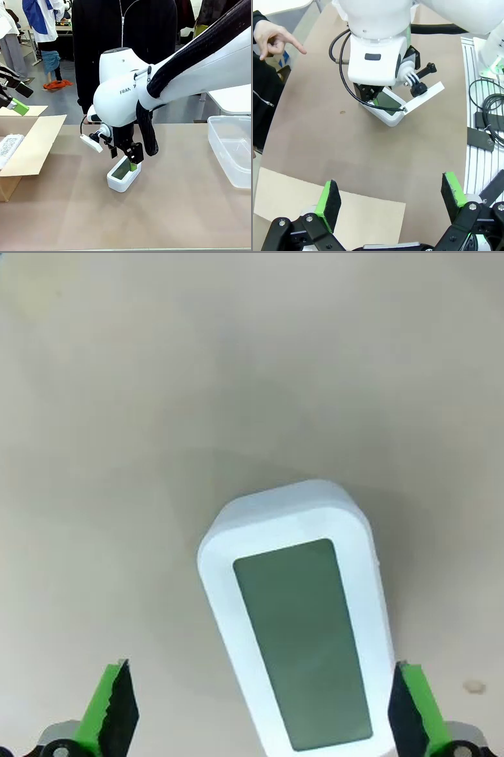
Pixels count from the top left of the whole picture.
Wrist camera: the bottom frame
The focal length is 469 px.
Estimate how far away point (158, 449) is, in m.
0.219
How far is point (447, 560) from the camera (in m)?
0.221
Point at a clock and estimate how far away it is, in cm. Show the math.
Location: (300, 619)
Opposite edges: (226, 647), (385, 608)
Size in pixels = sqrt((385 - 226)^2 + (647 - 608)^2) = 164 px
Real size: about 6.9 cm
Distance from the camera = focal length * real size / size in pixels = 469 * 6.9 / 164 = 19.7 cm
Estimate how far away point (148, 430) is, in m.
0.216
